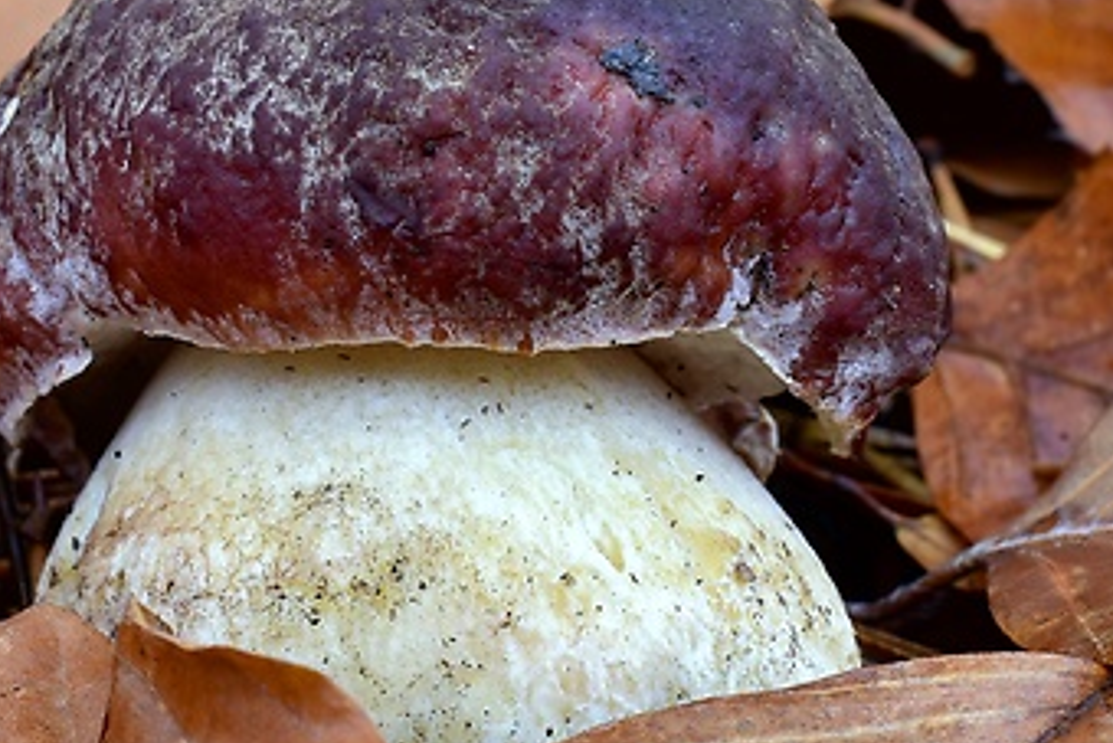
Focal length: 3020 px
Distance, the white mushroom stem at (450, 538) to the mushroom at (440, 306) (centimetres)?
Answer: 2.3 centimeters
